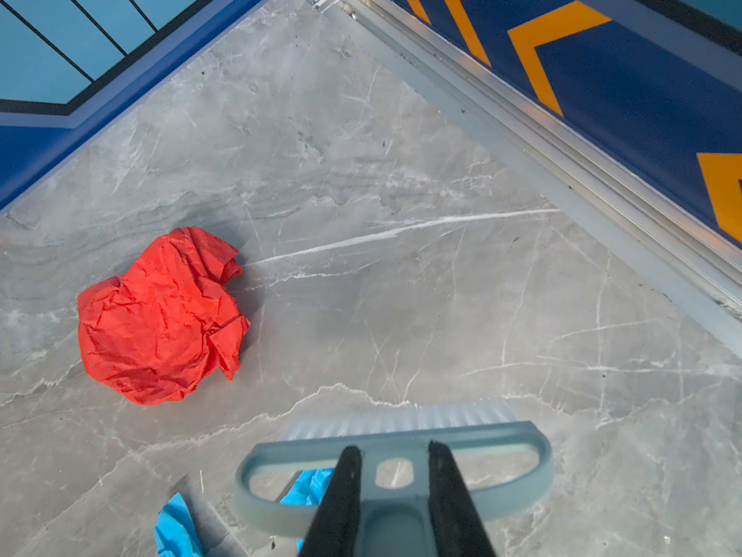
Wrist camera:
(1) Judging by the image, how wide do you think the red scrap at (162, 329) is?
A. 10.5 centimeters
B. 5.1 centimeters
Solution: A
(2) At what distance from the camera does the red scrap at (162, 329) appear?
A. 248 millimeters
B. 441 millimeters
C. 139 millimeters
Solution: A
